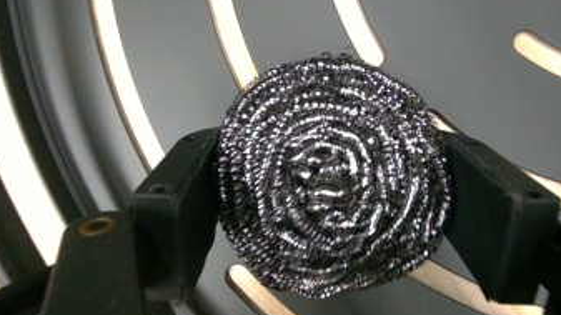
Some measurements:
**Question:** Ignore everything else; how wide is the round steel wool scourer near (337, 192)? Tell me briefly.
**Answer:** Roughly 0.050 metres.

